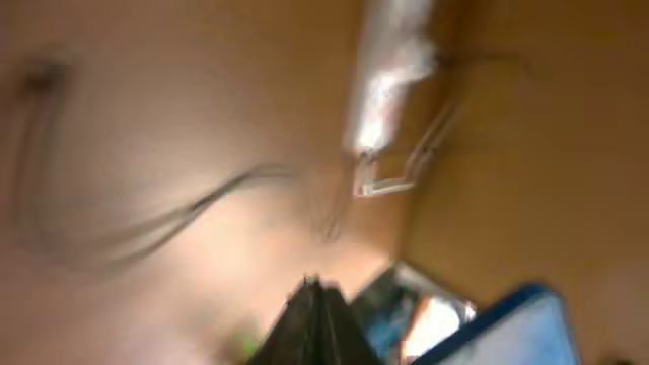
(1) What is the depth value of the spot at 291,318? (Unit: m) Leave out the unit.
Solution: 0.069
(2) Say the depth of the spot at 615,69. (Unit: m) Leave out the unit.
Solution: 0.559
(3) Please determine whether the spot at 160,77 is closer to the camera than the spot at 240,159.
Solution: yes
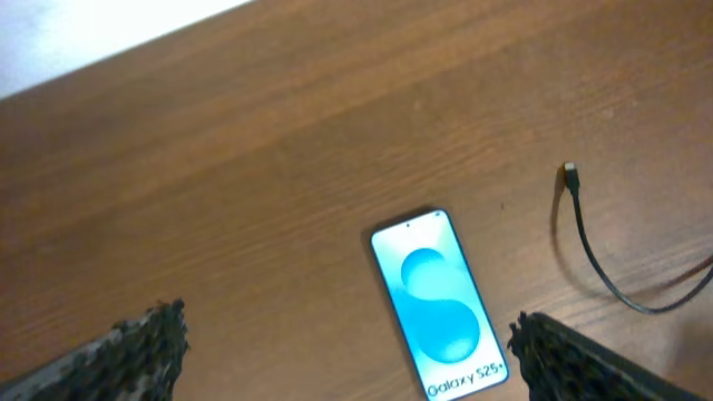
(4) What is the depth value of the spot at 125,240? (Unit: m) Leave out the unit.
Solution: 0.343
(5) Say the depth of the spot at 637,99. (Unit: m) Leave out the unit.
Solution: 0.347
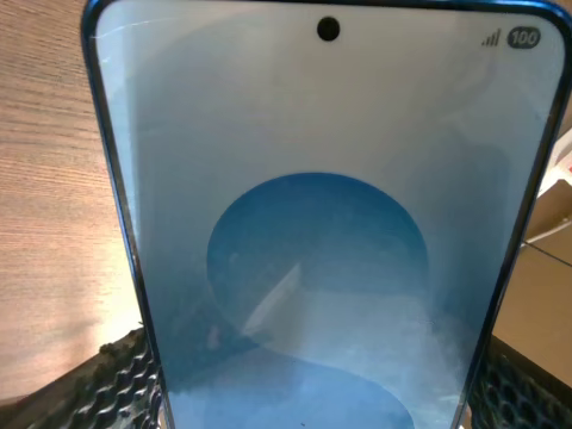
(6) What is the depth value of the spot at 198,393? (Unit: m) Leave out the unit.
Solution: 0.093
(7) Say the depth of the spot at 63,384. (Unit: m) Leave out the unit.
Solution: 0.068
